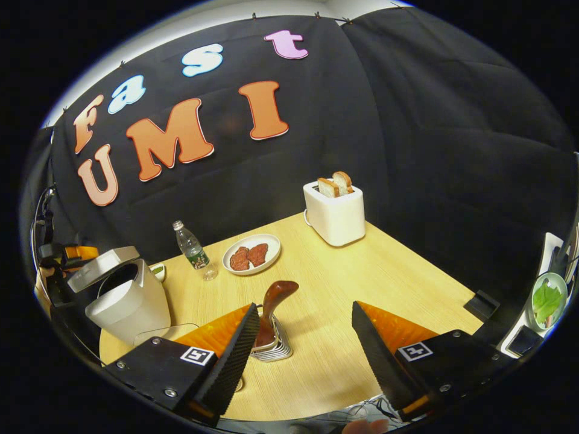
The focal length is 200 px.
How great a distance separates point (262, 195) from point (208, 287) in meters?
0.490

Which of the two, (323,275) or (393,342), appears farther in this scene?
(323,275)

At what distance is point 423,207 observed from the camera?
2.408 ft

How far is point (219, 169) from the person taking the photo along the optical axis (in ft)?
2.437

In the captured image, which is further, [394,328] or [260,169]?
[260,169]

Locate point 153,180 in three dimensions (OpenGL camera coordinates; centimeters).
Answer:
(-58.3, 17.8, -66.4)

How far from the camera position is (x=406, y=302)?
0.288 m

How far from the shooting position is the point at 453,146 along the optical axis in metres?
0.491

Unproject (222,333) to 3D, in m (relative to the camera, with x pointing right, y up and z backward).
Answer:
(-0.043, -0.080, -0.093)

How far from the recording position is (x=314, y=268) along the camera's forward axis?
0.474 metres

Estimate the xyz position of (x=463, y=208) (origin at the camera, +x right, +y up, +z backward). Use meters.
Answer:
(0.678, 0.045, -0.529)

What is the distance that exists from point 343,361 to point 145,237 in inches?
37.72

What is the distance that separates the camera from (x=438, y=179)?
61.5cm

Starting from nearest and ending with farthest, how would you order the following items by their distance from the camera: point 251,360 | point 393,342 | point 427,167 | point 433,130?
point 393,342 < point 251,360 < point 433,130 < point 427,167

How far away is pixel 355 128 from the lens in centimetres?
80.5

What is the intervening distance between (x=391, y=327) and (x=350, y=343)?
0.236m

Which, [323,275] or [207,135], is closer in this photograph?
[323,275]

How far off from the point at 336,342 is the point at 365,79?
118.5 cm

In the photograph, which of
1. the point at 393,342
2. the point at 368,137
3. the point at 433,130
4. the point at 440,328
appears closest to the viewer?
the point at 393,342

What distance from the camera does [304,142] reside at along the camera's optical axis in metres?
0.786

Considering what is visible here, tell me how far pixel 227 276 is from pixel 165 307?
22.4 centimetres

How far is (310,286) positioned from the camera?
41.7 centimetres

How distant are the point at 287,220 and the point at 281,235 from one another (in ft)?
0.387
